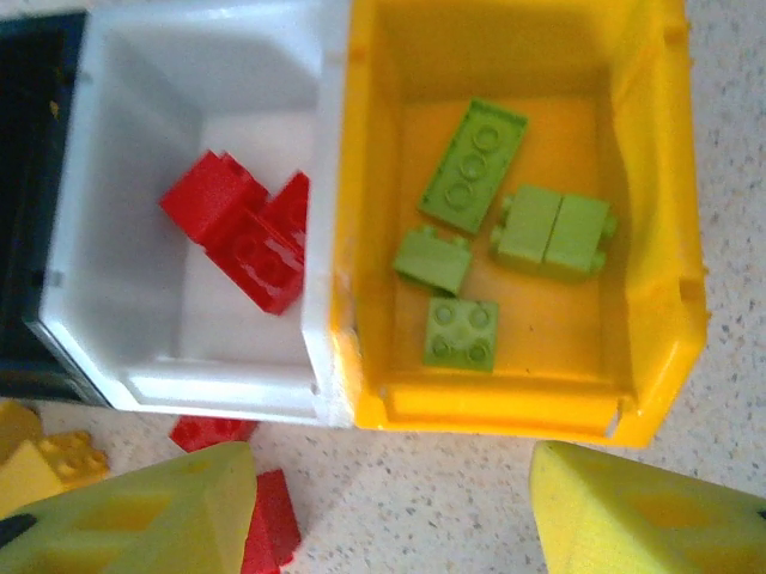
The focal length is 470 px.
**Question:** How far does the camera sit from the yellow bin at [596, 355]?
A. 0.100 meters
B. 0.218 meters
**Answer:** B

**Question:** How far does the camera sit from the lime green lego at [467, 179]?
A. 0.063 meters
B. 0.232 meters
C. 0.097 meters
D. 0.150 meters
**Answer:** B

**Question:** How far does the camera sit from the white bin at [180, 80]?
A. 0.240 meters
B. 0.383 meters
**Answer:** A

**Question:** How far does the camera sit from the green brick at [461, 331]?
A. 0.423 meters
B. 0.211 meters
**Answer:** B

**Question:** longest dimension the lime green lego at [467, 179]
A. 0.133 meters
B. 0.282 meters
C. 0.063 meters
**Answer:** C

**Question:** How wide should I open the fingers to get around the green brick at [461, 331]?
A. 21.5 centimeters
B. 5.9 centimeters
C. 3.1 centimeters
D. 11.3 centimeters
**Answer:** C

